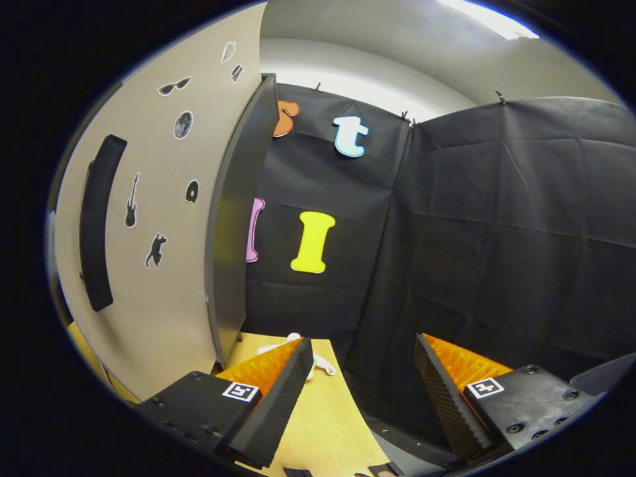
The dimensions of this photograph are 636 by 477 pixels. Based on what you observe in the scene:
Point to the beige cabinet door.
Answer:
(155, 265)

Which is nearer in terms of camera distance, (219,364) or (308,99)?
(219,364)

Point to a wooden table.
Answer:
(326, 423)

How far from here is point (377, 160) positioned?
3.033 feet

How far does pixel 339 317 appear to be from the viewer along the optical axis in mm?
1015

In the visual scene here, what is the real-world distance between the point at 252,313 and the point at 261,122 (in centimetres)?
85.2

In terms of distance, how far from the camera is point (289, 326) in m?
0.957

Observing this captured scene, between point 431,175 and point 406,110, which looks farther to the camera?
point 406,110

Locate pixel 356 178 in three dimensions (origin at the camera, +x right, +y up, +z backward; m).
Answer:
(0.169, 0.314, -0.926)

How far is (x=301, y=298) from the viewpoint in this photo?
0.950m

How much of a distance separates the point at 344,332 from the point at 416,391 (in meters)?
0.529

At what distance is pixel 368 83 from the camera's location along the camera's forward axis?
88.0 centimetres

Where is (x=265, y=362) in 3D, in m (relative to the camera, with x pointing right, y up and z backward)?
(-0.037, -0.085, -0.107)

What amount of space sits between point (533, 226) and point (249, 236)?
3.294 feet

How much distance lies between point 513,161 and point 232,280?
95.3cm

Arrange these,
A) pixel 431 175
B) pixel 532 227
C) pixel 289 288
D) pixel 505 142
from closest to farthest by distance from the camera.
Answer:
pixel 532 227 < pixel 505 142 < pixel 431 175 < pixel 289 288

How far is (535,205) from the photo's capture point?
357mm

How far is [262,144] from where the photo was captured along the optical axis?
0.550 m

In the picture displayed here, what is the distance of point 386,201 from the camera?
967 millimetres

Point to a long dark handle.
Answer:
(97, 221)
